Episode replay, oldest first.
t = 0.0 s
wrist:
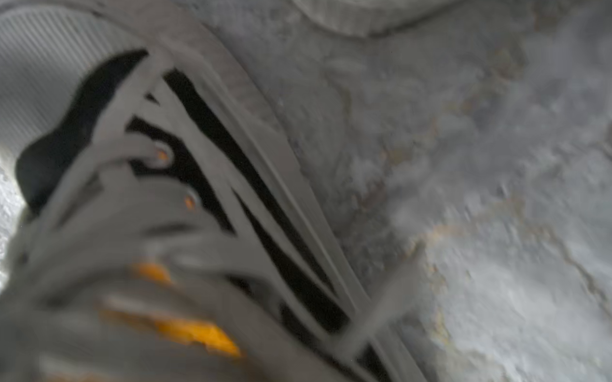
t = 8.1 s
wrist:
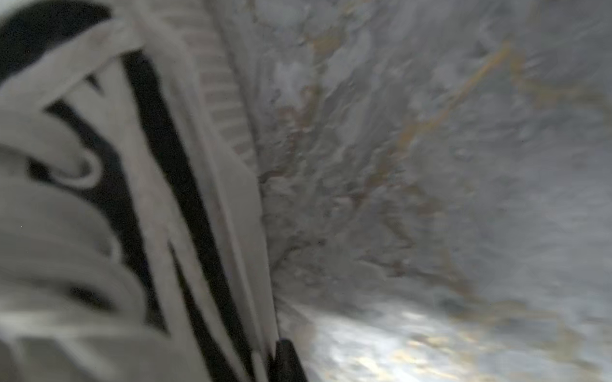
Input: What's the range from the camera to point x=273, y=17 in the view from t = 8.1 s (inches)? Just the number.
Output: 3.6
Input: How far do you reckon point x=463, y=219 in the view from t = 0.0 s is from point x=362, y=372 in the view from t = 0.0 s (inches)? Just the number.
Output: 3.3
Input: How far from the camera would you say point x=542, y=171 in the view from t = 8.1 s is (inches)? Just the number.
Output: 3.6
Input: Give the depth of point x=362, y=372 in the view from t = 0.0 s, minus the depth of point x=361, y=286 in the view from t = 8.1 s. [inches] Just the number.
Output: -1.3
